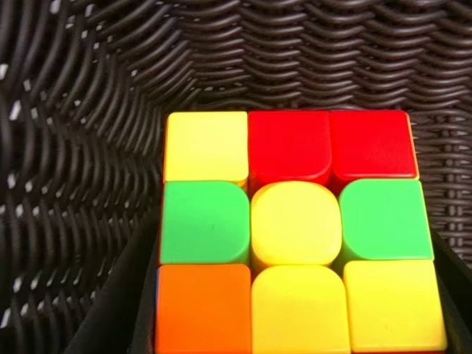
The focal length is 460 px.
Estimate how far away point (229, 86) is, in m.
0.166
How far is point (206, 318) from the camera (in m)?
0.092
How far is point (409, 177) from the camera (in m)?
0.105
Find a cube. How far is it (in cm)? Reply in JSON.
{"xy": [205, 237], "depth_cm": 9.8}
